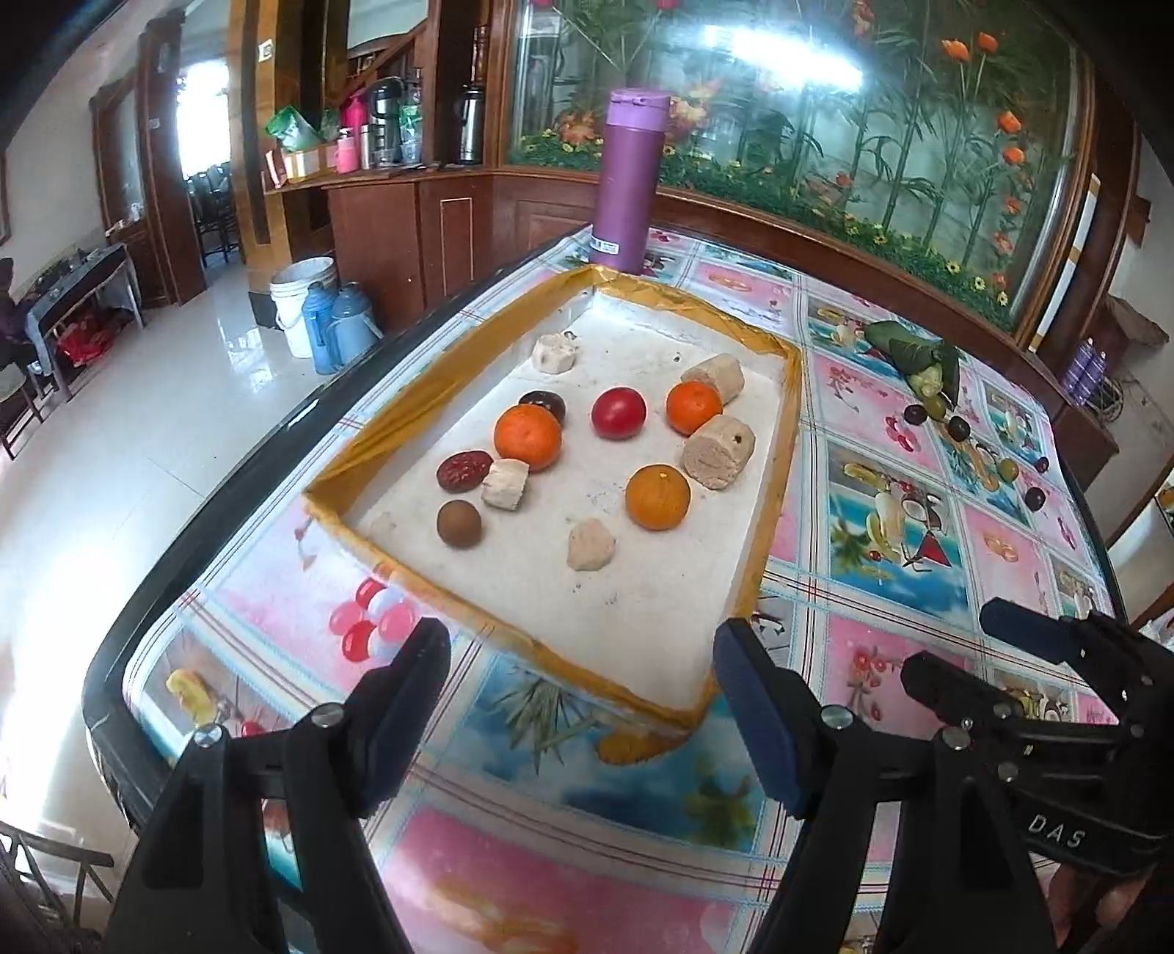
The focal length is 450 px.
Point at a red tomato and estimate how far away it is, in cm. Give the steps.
Location: (618, 412)
Edge pixels: (591, 414), (646, 414)
Size in pixels = 646 - 591 = 55 px
Real size: about 3.3 cm
Distance from the camera = focal length * real size / size in pixels = 450 * 3.3 / 55 = 27.0 cm
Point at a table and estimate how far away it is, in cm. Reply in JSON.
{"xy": [514, 829], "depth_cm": 12.9}
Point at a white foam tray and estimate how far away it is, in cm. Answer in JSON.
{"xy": [777, 470], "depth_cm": 22.6}
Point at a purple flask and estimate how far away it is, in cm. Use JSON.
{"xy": [629, 180], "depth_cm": 37.2}
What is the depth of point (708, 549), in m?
0.223
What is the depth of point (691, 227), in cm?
109.2
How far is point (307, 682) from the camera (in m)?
0.153
